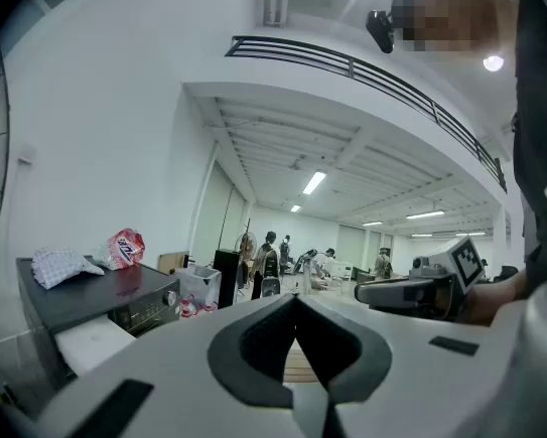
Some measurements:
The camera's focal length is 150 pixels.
- What depth does the camera see pixel (240,314) at? Give it in metres.
= 0.08
- What depth does the camera see pixel (418,295) at? Give it in metres.
= 0.12
- What depth does the camera see pixel (332,92) at? Give it in metres.
= 1.09
- What depth does the camera see pixel (217,286) at? Give it in metres.
= 1.96
- What depth does the camera see pixel (231,143) at? Give it in metres.
= 2.64
- What depth does the camera see pixel (213,278) at? Give it in metres.
= 1.80
- What's the straight distance from pixel (193,135) over to pixel (231,143)? Give it in metres.
= 1.05
- Give me the range from the camera to pixel (193,135). Give it in metres.
= 1.68
